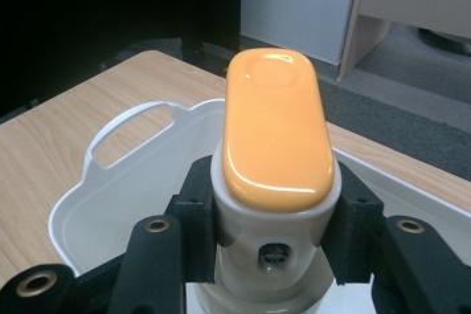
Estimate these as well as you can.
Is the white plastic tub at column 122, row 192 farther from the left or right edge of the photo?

right

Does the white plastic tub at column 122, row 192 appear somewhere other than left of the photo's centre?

no

